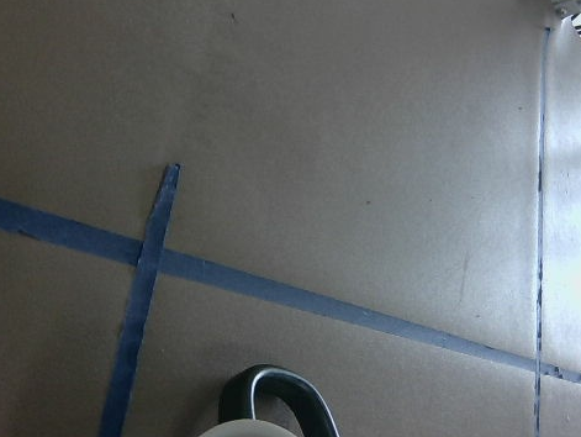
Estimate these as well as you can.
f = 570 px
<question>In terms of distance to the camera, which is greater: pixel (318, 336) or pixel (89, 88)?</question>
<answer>pixel (318, 336)</answer>
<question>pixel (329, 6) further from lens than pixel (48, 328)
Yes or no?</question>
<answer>yes</answer>
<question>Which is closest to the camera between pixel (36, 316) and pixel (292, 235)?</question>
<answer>pixel (36, 316)</answer>
